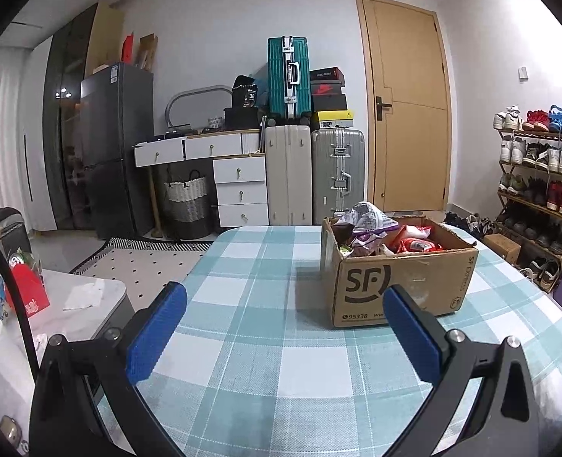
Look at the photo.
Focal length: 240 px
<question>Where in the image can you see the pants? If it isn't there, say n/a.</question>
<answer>n/a</answer>
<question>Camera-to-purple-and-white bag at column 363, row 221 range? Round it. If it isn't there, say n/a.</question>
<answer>37 cm</answer>
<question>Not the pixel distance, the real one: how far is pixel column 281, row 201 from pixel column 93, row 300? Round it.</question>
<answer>155 cm</answer>
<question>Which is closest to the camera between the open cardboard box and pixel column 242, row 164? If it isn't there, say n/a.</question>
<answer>The open cardboard box</answer>
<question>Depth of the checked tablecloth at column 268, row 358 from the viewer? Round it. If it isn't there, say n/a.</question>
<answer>28 cm</answer>
